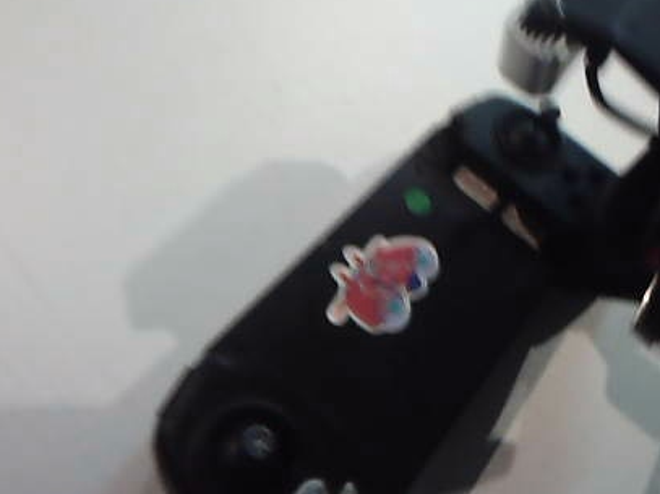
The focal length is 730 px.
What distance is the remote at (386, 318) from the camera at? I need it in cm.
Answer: 27.1
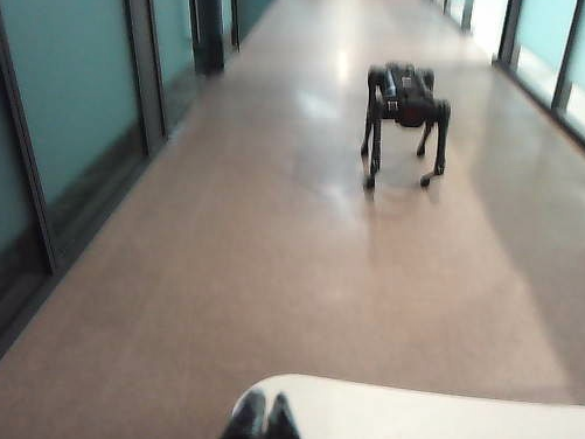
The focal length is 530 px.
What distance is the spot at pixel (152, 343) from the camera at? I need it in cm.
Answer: 149.5
